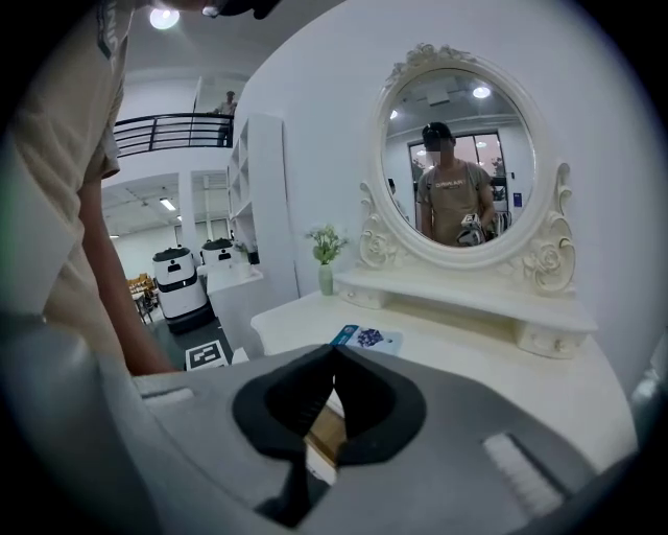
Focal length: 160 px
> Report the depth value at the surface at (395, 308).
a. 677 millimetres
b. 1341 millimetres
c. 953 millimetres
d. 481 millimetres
d
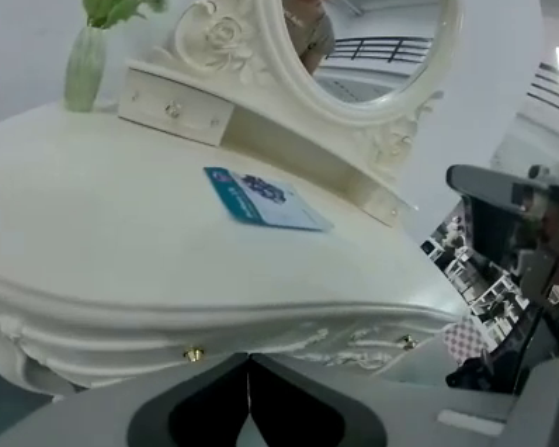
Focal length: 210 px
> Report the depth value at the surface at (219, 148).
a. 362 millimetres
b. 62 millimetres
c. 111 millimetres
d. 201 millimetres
a
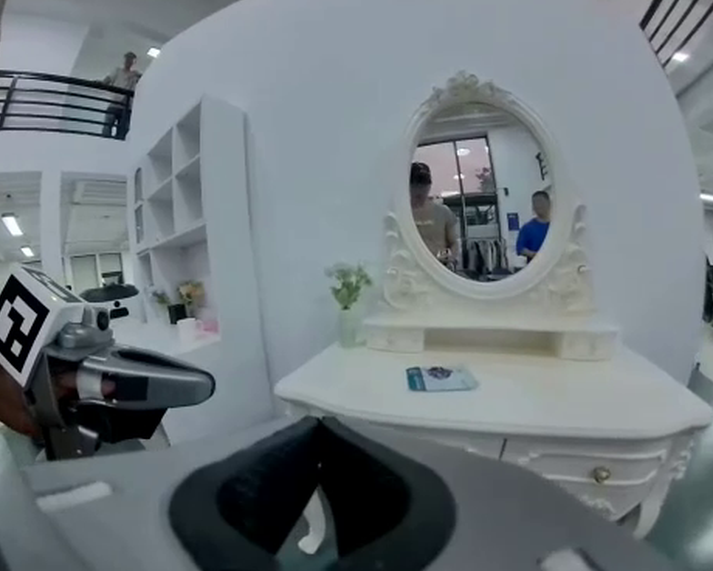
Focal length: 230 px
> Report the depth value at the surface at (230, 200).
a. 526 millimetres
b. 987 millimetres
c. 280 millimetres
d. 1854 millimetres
b
